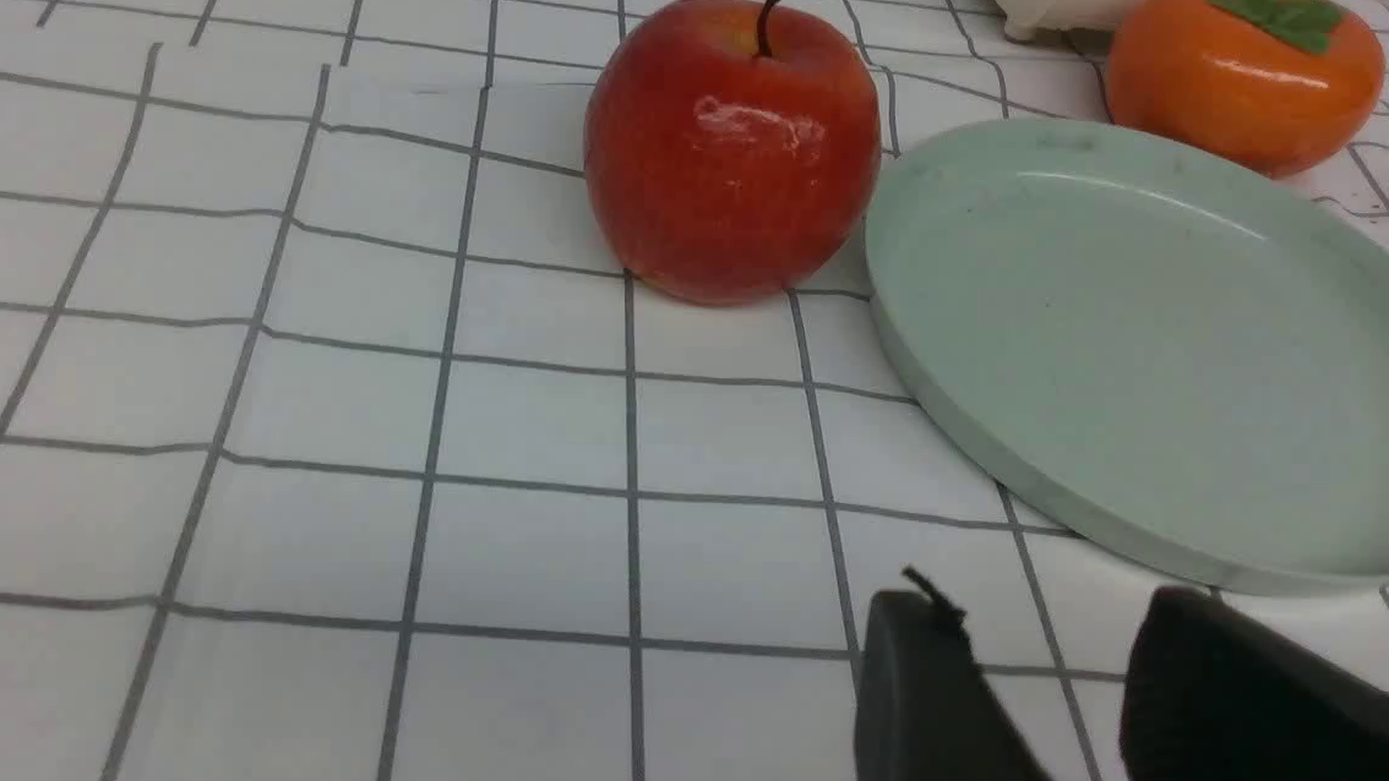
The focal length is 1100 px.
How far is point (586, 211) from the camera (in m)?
0.33
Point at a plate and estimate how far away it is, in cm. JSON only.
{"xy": [1109, 339], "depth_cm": 31.5}
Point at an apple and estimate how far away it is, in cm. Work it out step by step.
Position in the image: (733, 148)
Edges: (585, 156), (879, 143)
Size in pixels = √((879 - 585)² + (156 - 143)²) = 294 px
Real size ≈ 7.5 cm
Depth = focal length · real size / size in pixels = 1100 · 7.5 / 294 = 28.1 cm
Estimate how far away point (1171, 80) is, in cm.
37.5
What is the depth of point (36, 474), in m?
0.23
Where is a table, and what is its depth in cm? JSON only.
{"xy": [432, 486], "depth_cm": 24.9}
